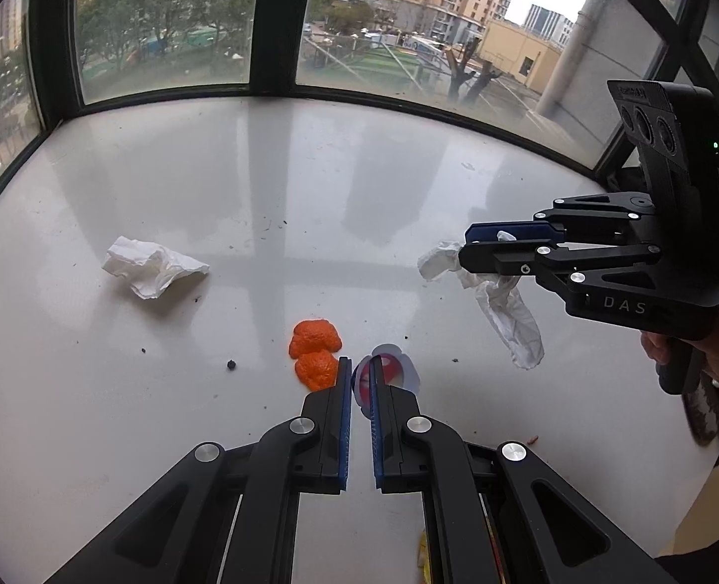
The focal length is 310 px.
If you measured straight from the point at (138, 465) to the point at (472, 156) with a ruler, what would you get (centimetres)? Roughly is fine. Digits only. 56
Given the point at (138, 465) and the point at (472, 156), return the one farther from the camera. point at (472, 156)
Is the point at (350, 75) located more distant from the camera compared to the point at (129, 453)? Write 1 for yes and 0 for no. 1
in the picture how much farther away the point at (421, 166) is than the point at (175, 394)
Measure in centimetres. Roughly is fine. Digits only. 21
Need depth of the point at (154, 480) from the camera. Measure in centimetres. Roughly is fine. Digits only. 14
